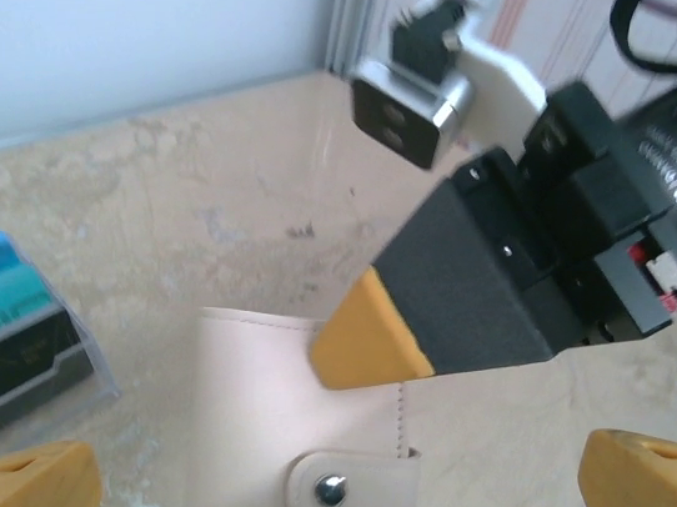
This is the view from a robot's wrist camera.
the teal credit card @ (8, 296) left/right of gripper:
left
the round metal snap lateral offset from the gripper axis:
0.1 centimetres left
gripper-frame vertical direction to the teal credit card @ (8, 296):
down
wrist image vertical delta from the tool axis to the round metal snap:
4.4 centimetres down
